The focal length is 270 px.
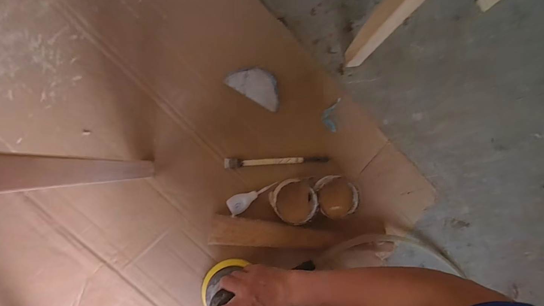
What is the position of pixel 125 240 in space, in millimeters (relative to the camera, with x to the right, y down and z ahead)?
(-269, 161, 491)

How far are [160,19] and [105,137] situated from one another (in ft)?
0.80

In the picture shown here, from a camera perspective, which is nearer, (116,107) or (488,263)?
(116,107)

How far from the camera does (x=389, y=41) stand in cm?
59.0

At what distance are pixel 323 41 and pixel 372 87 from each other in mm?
144

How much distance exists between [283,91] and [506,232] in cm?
61.9

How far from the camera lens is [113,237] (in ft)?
1.60

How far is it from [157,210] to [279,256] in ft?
0.82

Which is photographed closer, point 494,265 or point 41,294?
point 41,294

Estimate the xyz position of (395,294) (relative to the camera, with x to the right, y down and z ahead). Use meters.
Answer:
(0.145, 0.167, 0.306)

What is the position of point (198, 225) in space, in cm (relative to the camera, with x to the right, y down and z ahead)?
(-14.4, 14.2, 51.8)

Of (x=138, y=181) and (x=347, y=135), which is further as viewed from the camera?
(x=347, y=135)

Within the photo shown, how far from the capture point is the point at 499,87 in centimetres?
63.6

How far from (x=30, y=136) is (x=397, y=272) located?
629mm

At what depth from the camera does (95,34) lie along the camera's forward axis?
19.72 inches

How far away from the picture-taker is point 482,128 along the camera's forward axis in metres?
0.58

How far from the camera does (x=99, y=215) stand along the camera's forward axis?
18.98 inches

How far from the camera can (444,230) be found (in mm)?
576

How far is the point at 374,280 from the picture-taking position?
332 millimetres

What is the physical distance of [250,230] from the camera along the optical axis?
50.5cm

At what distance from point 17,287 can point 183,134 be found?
0.38 meters
